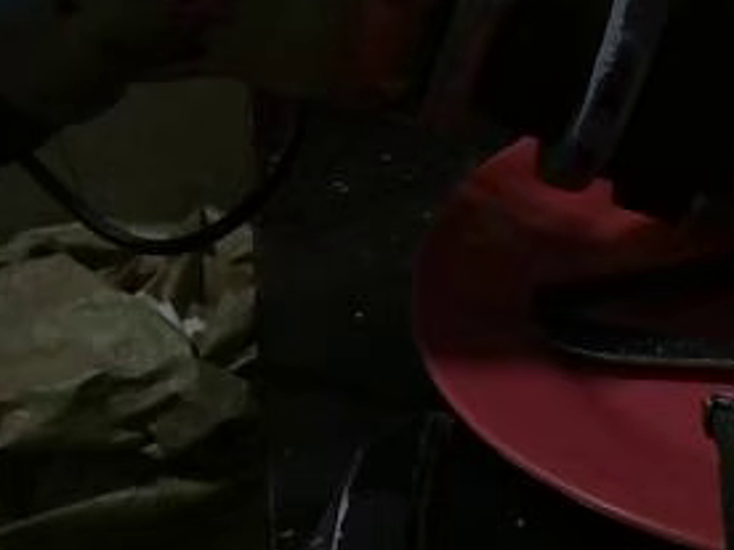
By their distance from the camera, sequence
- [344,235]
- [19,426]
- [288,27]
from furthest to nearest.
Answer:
[19,426]
[344,235]
[288,27]

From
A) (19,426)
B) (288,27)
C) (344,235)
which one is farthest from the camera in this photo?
(19,426)

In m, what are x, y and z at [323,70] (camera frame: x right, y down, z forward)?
(-0.010, -0.049, 0.258)

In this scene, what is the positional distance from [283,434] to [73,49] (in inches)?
3.98

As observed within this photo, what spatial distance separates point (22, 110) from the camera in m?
0.26

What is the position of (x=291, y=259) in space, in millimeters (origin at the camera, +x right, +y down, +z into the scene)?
(-23, -5, 338)

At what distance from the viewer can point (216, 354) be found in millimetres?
1207

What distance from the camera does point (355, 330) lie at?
0.30m

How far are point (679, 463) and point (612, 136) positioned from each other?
0.08 metres

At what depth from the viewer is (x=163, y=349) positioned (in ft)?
3.90

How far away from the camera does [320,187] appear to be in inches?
14.93

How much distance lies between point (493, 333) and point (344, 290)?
0.244 ft

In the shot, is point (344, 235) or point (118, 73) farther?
point (344, 235)

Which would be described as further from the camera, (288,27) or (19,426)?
(19,426)

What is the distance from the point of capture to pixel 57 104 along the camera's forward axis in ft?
0.84

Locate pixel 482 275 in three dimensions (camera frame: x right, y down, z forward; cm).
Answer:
(2.9, 0.0, 27.2)

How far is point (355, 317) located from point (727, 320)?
10.3 centimetres

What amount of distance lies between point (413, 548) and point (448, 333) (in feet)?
0.54

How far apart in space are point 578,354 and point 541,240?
49 millimetres

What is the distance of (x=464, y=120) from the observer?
0.27m

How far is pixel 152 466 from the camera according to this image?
3.858 ft

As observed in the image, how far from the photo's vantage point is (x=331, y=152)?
0.40 metres

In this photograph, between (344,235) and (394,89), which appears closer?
(394,89)
